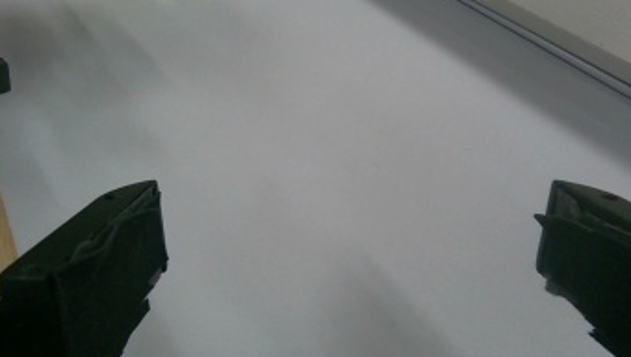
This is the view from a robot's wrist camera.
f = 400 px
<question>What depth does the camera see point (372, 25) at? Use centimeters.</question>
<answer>24.3 cm.</answer>
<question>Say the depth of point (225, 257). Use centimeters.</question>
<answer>16.3 cm.</answer>
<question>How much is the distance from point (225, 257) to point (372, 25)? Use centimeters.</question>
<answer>16.4 cm.</answer>
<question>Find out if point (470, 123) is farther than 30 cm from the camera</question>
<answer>No.</answer>
